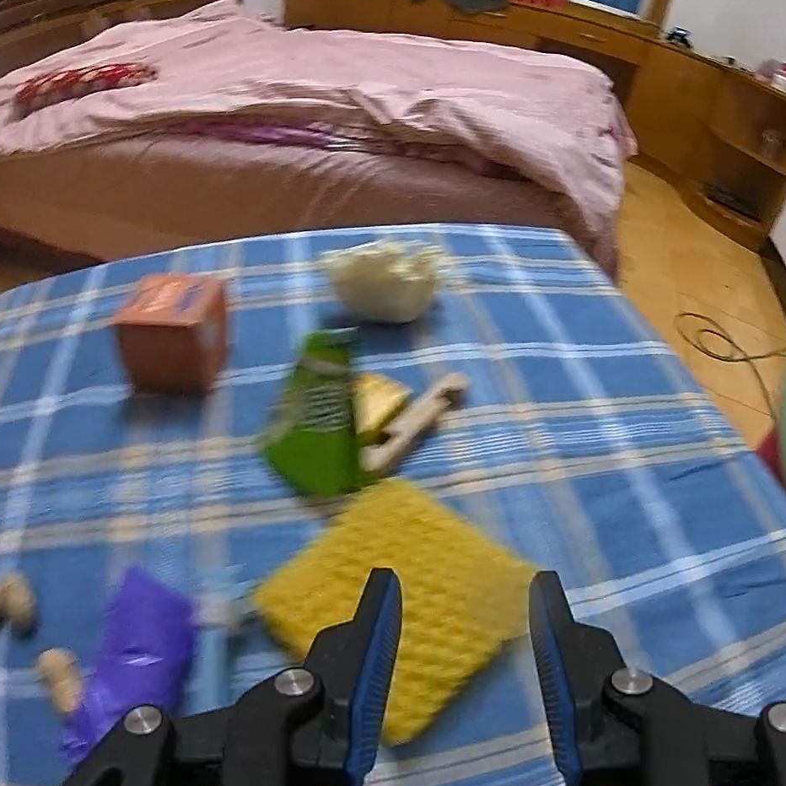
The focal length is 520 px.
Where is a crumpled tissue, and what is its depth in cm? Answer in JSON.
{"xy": [382, 282], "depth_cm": 26.6}
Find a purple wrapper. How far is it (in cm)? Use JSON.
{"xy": [137, 654], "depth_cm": 13.3}
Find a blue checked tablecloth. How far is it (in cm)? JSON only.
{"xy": [563, 401], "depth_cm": 27.5}
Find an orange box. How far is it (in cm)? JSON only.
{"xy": [171, 333], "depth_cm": 20.4}
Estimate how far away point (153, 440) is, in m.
0.210
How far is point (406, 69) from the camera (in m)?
1.071
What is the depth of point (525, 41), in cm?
222.4
